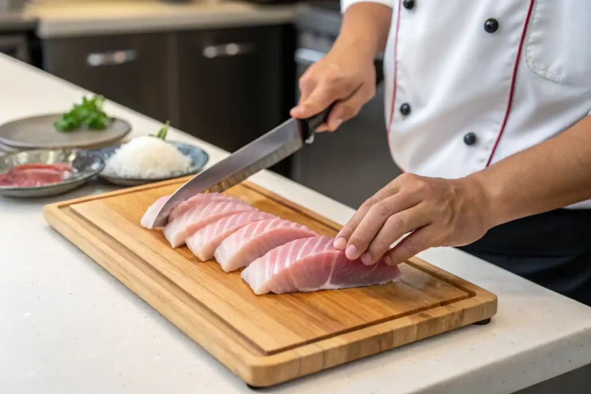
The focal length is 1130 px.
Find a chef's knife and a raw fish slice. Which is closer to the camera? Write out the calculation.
Chef's knife: pixel (247, 162), depth: about 131.3 cm
Raw fish slice: pixel (313, 269), depth: about 115.1 cm
Comparison: 115.1 < 131.3
Closer: raw fish slice
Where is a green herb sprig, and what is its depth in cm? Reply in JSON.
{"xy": [85, 116], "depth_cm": 157.3}
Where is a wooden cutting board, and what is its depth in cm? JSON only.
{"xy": [270, 316], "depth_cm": 109.6}
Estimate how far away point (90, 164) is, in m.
1.446
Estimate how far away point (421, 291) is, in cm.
115.9
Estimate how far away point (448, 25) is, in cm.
141.9
